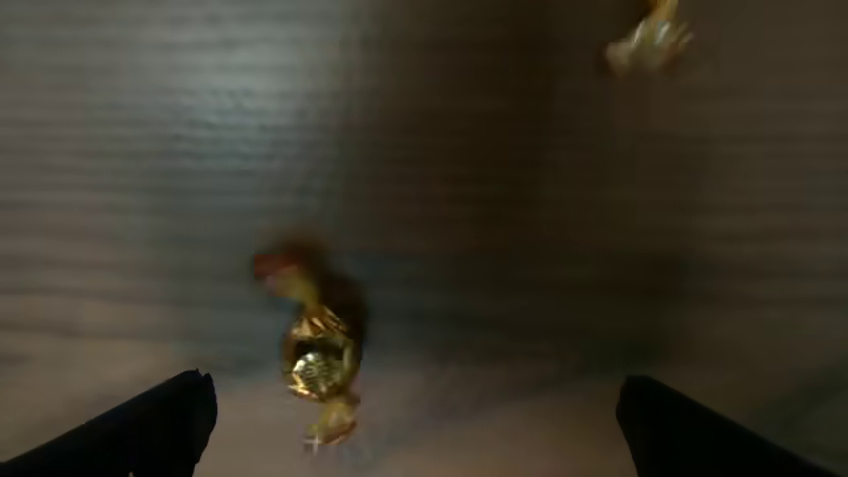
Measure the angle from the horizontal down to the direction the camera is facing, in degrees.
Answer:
72
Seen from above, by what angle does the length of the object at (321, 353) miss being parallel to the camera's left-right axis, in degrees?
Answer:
82
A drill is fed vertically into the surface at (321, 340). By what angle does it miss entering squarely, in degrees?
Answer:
21
